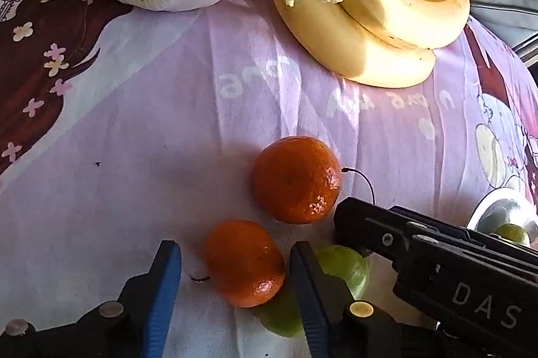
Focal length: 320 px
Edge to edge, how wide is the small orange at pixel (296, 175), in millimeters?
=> Somewhere near 40 mm.
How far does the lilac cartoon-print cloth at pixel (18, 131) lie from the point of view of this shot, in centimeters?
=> Close to 12.7 cm.
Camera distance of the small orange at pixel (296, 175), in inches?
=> Its depth is about 5.1 in.
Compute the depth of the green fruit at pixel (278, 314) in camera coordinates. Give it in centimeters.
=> The depth is 12.3 cm.
